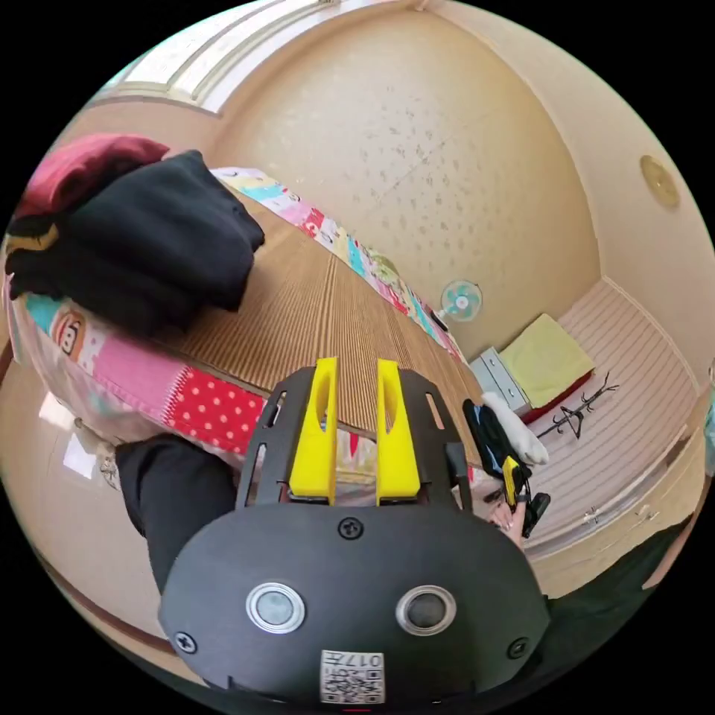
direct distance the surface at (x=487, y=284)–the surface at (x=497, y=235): 0.6 meters
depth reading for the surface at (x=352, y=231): 1.9 meters
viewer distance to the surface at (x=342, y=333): 0.7 meters
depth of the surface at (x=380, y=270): 1.7 meters
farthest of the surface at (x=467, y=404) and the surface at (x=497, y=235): the surface at (x=497, y=235)
